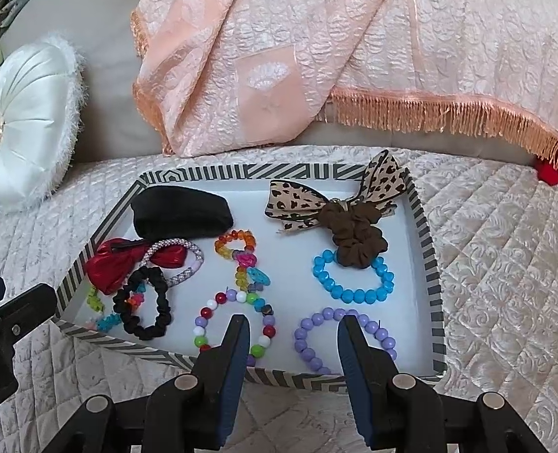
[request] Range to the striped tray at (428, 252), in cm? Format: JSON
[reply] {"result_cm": 22.3}
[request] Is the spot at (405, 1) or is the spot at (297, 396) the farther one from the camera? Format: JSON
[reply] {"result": "spot at (405, 1)"}
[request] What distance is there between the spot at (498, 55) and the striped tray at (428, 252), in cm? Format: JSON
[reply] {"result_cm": 31.4}
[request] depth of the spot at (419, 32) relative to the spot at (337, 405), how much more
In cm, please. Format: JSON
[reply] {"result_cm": 12.6}
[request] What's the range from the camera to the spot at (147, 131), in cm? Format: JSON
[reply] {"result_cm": 53.4}
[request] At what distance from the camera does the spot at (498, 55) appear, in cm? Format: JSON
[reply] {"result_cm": 28.0}
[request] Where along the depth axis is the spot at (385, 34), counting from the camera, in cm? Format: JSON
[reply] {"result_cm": 31.5}
